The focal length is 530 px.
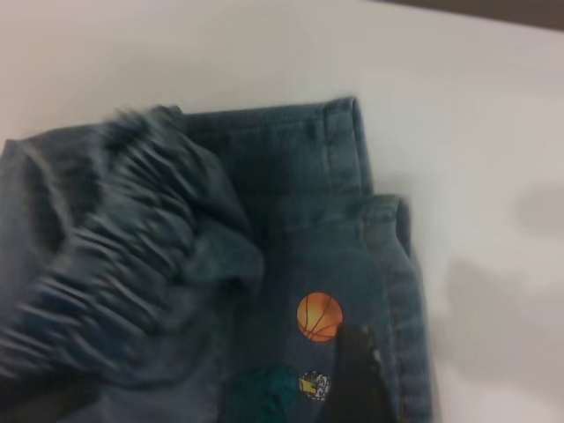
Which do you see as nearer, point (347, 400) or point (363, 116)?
point (347, 400)

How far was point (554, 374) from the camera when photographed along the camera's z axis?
0.884ft

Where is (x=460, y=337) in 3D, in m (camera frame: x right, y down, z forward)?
(0.097, 0.064, 0.285)

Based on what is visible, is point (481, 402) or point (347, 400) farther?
point (481, 402)

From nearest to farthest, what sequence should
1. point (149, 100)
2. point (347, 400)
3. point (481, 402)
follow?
point (347, 400) → point (481, 402) → point (149, 100)

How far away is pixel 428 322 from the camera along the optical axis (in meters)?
0.293

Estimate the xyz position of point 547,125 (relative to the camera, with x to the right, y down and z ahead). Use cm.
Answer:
(14.0, -4.7, 28.0)

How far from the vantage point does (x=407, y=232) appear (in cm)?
30.1

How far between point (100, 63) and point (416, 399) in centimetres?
30.2

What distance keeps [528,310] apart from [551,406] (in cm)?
4.8

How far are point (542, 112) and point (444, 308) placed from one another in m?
0.115

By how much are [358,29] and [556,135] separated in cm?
12.5

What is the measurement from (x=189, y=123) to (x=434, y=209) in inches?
6.33

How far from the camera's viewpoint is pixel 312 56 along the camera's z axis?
327mm

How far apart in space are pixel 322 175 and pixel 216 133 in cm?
7.5

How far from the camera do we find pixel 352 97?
0.318m

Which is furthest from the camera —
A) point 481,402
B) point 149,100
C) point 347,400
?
point 149,100

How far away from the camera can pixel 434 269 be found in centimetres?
29.2

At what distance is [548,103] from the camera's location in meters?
0.281

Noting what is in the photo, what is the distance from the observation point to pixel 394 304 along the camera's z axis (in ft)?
0.966

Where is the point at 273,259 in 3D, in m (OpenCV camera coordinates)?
(-0.002, 0.026, 0.314)

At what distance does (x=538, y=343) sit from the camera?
0.895 feet
